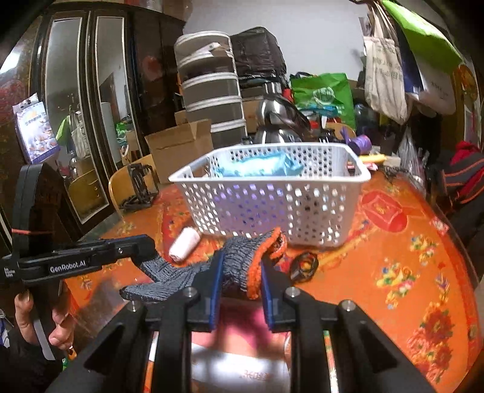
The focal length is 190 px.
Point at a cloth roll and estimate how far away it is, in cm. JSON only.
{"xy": [184, 244], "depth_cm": 29.4}
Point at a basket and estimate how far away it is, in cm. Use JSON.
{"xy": [272, 209], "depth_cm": 24.6}
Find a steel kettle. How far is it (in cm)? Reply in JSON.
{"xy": [277, 124], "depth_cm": 46.3}
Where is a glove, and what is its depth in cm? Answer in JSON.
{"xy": [242, 269], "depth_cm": 11.0}
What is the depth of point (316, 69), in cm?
101.1
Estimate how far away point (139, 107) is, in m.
0.876
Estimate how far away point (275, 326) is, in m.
0.065
